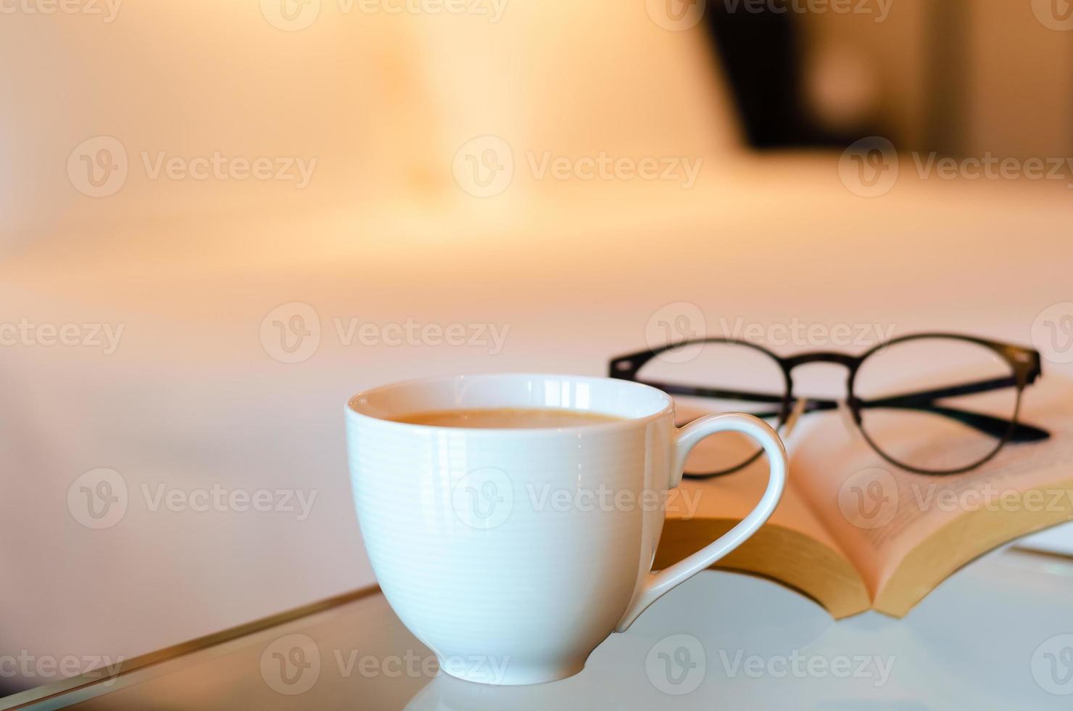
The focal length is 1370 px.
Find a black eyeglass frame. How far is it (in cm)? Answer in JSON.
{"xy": [908, 400], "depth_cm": 46.4}
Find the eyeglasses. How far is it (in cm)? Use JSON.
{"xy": [881, 395], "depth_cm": 46.5}
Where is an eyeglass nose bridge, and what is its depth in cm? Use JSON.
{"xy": [822, 359], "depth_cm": 44.9}
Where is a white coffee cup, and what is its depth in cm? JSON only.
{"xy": [527, 516], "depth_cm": 31.9}
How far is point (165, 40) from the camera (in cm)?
46.5
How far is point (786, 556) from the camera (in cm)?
37.7
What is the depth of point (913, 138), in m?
0.611
